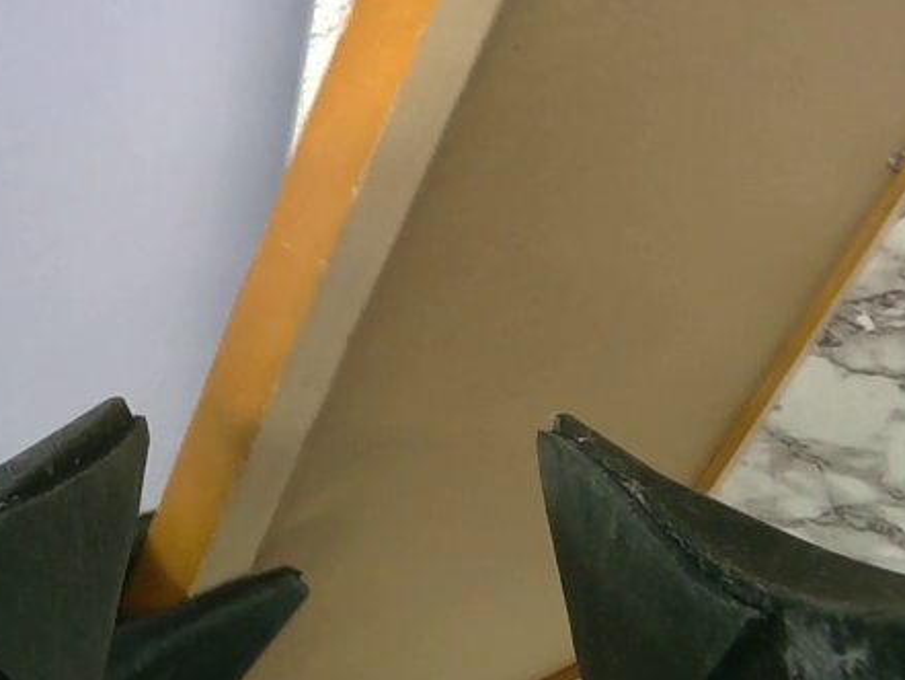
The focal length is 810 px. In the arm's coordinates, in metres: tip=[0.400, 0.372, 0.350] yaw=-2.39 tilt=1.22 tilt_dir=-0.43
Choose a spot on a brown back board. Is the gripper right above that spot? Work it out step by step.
Brown back board: at (631, 241)
Going straight down, the gripper lands at: (872, 452)
Gap right in the image ~ -0.001 m
Gap up in the image ~ 0.059 m
Image right, in the arm's axes = (cos(yaw), sin(yaw)) = (cos(-2.39), sin(-2.39)) = (-0.731, -0.683)
Image up, in the arm's axes = (-sin(yaw), cos(yaw)) = (0.683, -0.731)
Move = gap right * image right + gap up * image up = -0.001 * (-0.731, -0.683) + 0.059 * (0.683, -0.731) = (0.041, -0.042) m
Target = tip + move = (0.400, 0.372) + (0.041, -0.042) = (0.441, 0.330) m
Length of the move = sqrt(0.041**2 + (-0.042)**2) = 0.059 m
Lined up (within 0.02 m)? 0.059 >= 0.02, so no
